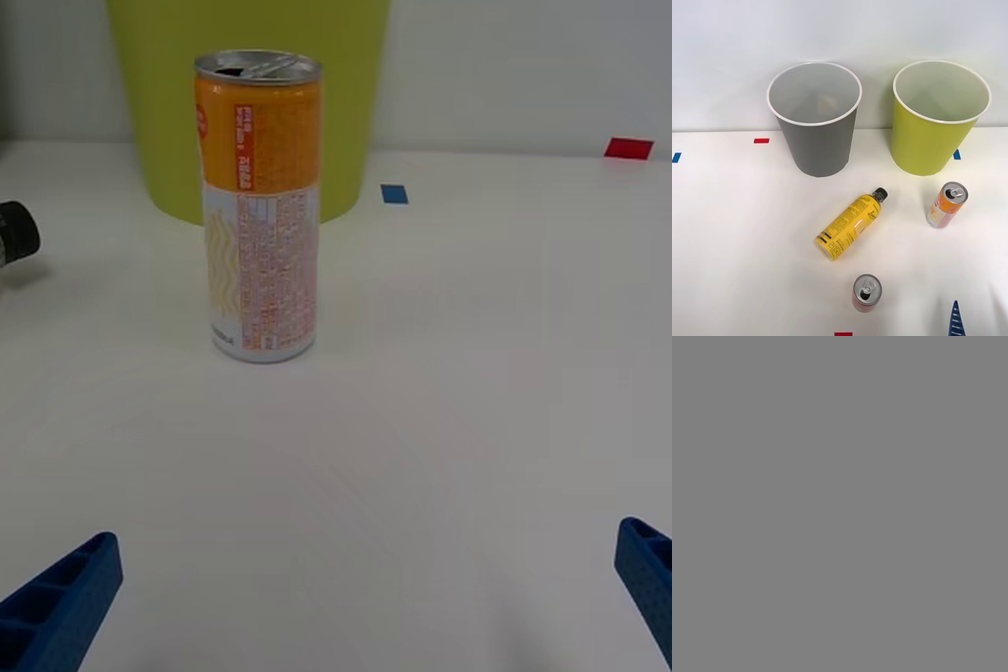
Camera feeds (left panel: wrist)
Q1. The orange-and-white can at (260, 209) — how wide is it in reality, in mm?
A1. ~49 mm.

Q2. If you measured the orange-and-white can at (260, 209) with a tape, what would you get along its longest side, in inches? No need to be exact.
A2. ~5 in.

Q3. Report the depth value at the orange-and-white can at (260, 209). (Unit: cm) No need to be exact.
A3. ~28 cm.

